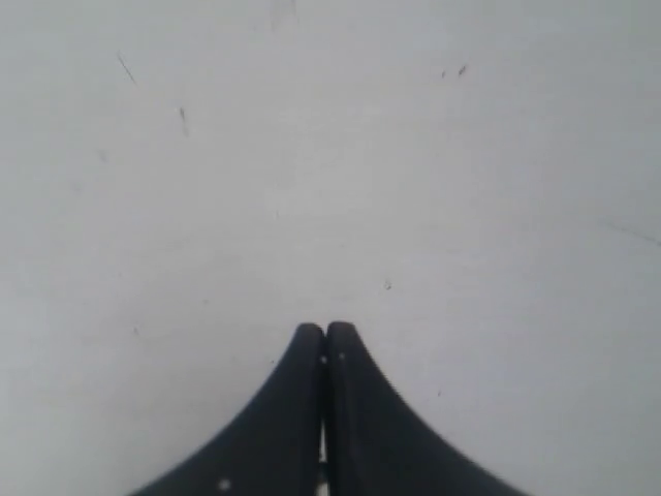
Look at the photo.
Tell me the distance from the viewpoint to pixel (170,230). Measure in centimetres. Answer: About 34.9 cm.
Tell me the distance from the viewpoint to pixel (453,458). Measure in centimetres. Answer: About 6.7 cm.
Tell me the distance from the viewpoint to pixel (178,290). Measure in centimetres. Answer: About 33.1 cm.
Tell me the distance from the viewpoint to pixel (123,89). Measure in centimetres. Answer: About 40.1 cm.
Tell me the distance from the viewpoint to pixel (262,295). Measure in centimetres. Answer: About 32.8 cm.
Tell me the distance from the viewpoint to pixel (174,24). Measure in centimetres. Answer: About 42.7 cm.
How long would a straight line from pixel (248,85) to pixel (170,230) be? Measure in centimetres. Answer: Just about 13.2 cm.
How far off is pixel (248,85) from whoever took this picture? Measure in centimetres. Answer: Looks like 39.9 cm.
